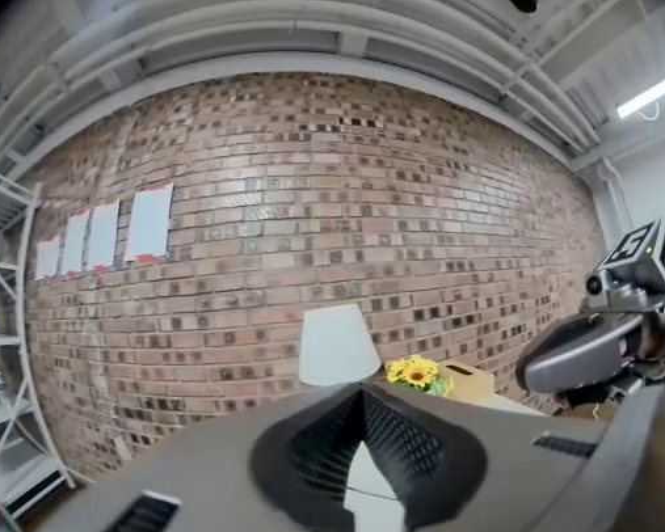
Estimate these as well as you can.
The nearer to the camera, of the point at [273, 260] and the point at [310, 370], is the point at [310, 370].
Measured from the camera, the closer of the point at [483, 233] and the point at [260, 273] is the point at [260, 273].
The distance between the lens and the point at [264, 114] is 779 mm.
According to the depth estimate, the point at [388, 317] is 678 mm from the camera.
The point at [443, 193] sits 816 mm from the camera.
